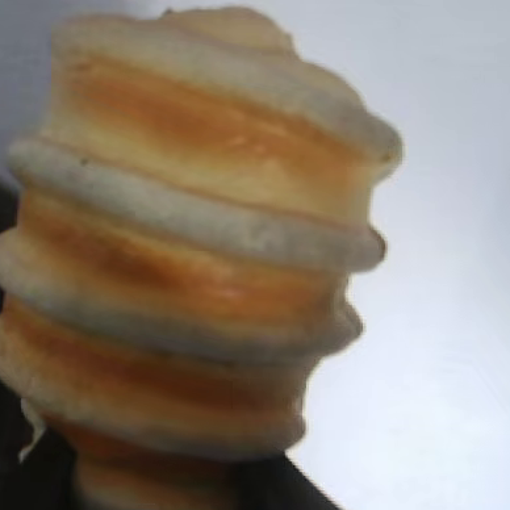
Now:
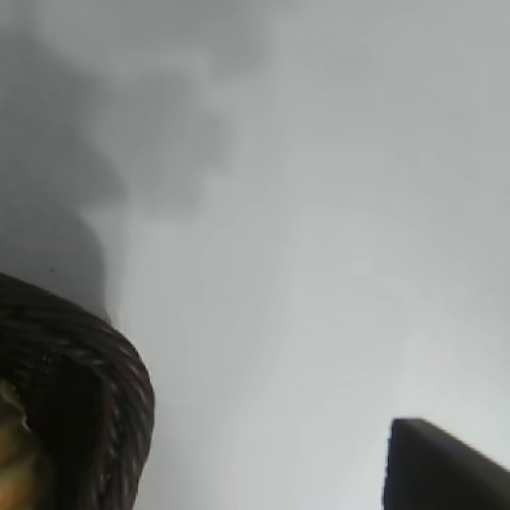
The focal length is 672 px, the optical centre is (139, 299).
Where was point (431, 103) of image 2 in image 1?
out of view
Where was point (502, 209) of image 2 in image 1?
out of view
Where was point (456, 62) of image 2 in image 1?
out of view
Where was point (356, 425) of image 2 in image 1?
out of view
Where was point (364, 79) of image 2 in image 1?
out of view
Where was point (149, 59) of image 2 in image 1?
out of view
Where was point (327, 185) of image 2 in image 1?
out of view
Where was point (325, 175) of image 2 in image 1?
out of view
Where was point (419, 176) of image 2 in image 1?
out of view
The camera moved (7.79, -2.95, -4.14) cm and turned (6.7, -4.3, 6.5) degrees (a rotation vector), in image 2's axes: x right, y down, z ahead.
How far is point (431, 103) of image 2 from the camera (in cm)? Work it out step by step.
Match in image 1: out of view, so can't triangulate
Depth ≈ 28.5 cm
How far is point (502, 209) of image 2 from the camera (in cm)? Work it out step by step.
Match in image 1: out of view, so can't triangulate
Depth ≈ 28.4 cm
